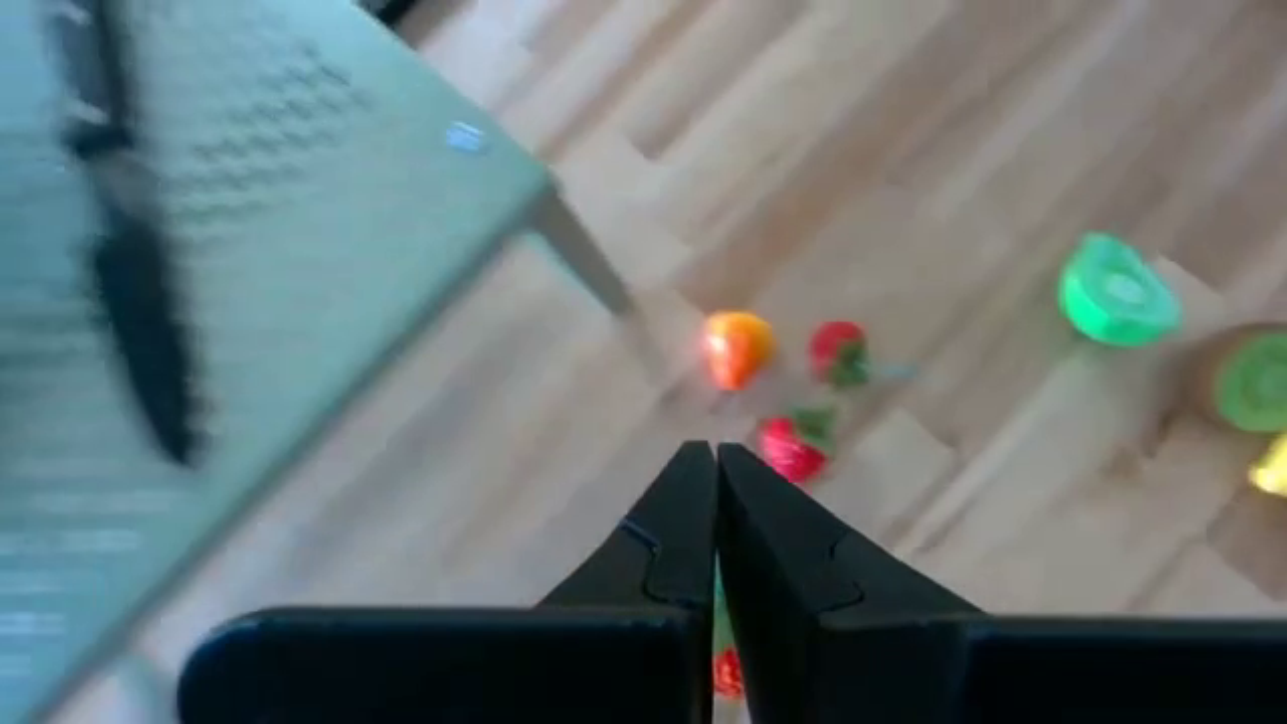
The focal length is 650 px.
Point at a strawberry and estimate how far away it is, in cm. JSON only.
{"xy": [837, 344], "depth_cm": 31.3}
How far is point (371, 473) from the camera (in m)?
0.341
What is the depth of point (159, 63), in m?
0.222
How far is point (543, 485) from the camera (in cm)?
33.0
